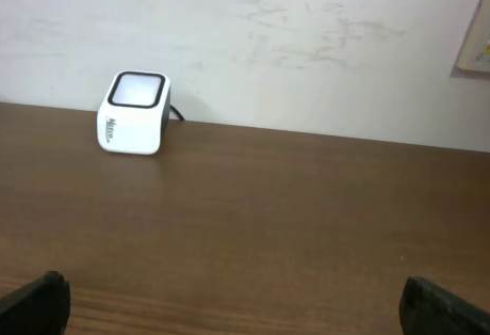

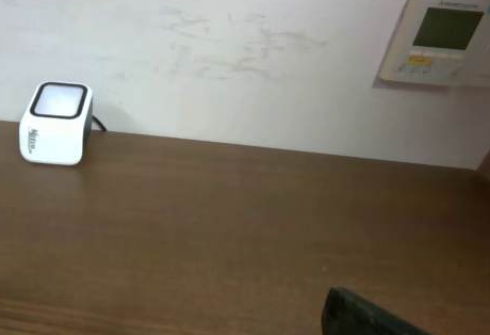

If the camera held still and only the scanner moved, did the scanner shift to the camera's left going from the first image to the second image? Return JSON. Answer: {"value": "yes"}
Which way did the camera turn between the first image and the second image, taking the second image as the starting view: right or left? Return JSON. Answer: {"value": "left"}
